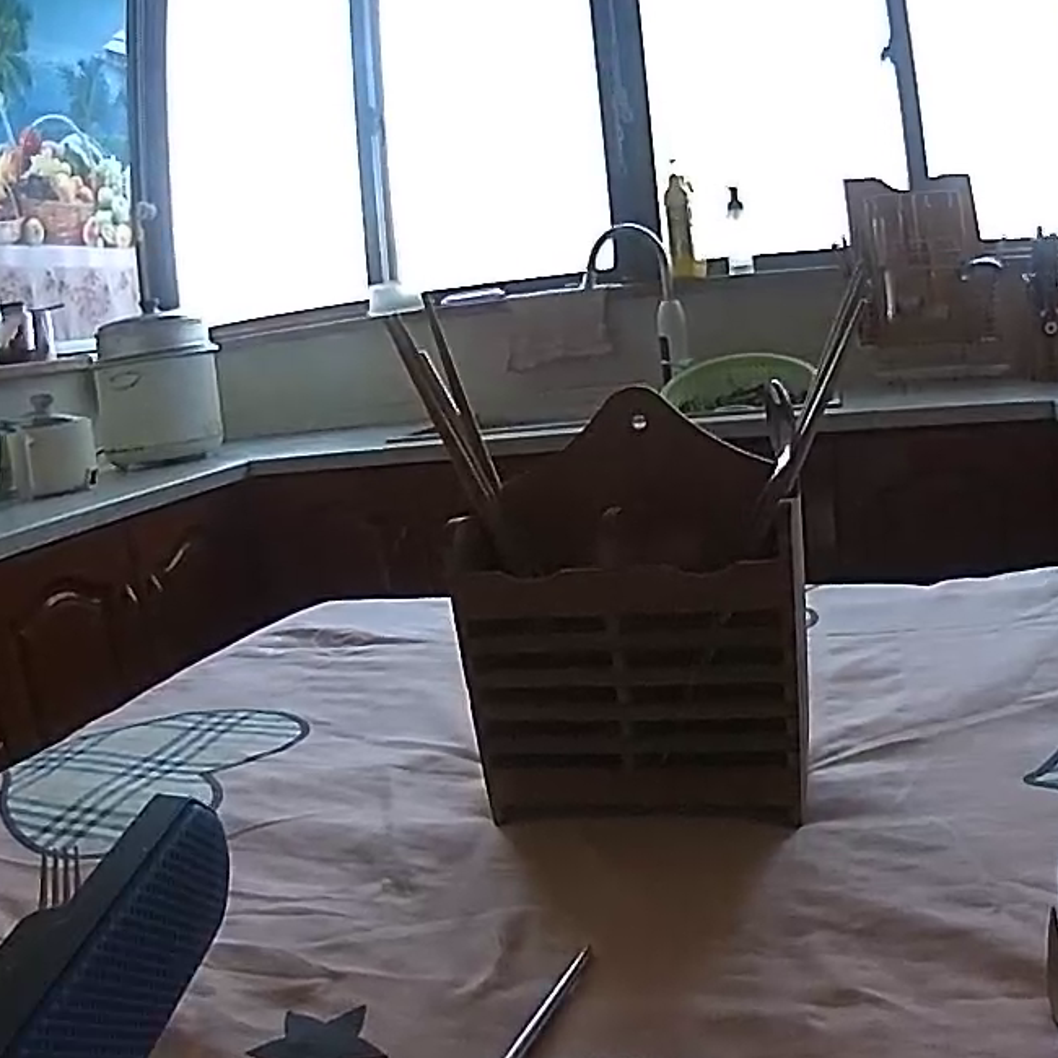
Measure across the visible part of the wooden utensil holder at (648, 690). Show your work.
Actual size: about 14.8 cm
Edge pixels: (466, 681), (805, 663)
Size in the image = sqrt((805 - 466)^2 + (681 - 663)^2) = 339 px
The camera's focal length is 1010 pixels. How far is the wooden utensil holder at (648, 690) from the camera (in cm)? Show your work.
Distance = focal length * actual size / size in the image = 1010 * 14.8 / 339 = 44.1 cm
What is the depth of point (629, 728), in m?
0.425
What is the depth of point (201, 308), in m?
2.583
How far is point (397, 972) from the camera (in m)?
0.324
